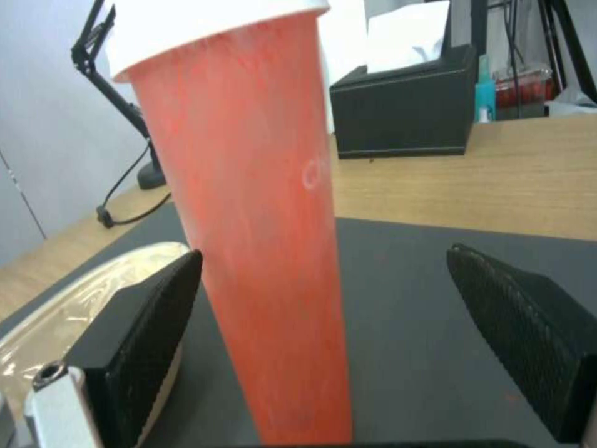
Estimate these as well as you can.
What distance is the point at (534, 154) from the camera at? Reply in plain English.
Seen from the camera, the point at (534, 154) lies at a depth of 37.4 cm.

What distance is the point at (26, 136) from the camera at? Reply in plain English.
Seen from the camera, the point at (26, 136) lies at a depth of 90.1 cm.

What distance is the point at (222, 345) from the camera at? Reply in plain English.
Seen from the camera, the point at (222, 345) lies at a depth of 27.0 cm.

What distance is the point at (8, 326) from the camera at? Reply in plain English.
Seen from the camera, the point at (8, 326) lies at a depth of 39.5 cm.

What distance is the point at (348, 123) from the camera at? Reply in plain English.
Seen from the camera, the point at (348, 123) lies at a depth of 49.1 cm.

